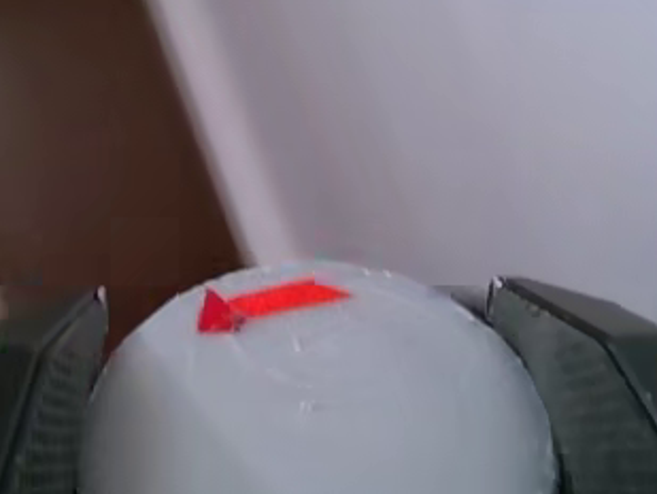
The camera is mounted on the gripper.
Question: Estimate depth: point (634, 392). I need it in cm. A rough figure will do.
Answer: 7 centimetres

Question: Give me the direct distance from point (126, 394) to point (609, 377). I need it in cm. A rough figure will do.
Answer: 5 centimetres

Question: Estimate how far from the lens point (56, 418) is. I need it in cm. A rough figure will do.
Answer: 8 centimetres

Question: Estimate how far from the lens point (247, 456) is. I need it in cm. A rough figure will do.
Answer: 8 centimetres

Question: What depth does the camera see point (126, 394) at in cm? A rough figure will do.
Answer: 9 centimetres

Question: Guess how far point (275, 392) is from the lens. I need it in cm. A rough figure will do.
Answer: 9 centimetres

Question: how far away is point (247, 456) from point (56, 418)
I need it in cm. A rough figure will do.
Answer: 2 centimetres

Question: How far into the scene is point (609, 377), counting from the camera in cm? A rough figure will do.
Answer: 8 centimetres

